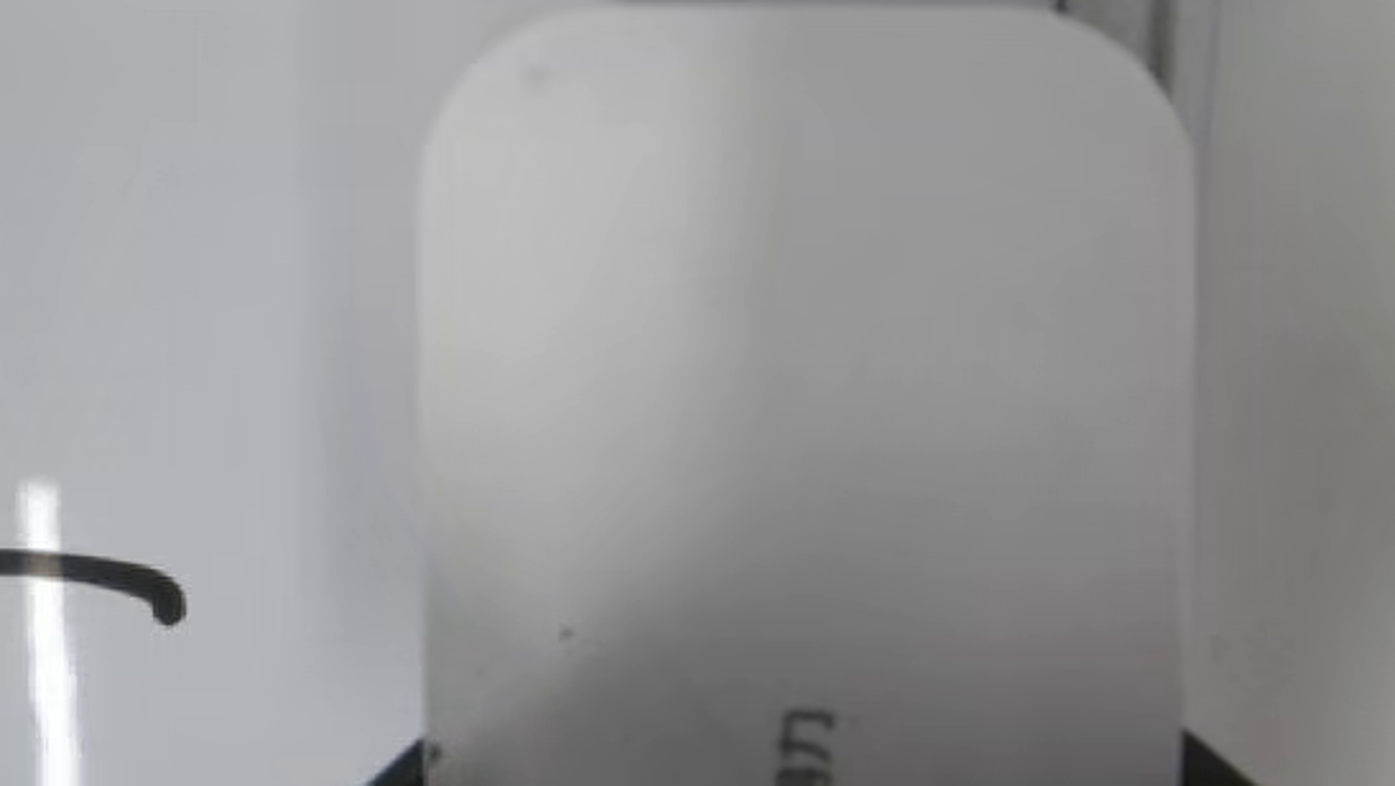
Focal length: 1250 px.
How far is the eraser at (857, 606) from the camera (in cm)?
9.7
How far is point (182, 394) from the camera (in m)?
0.164
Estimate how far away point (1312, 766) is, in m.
0.165
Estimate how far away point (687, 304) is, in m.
0.093
